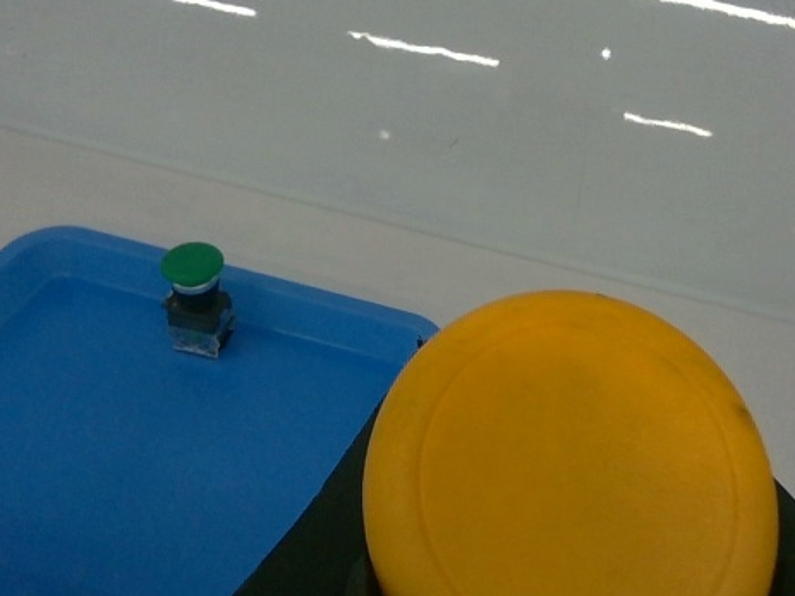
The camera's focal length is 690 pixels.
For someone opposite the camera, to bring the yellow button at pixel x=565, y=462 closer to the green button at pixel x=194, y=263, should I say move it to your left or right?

Right

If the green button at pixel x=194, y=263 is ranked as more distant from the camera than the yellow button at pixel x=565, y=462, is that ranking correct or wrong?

Correct

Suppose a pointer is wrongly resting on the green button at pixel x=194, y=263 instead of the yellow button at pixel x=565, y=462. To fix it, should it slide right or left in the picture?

Right

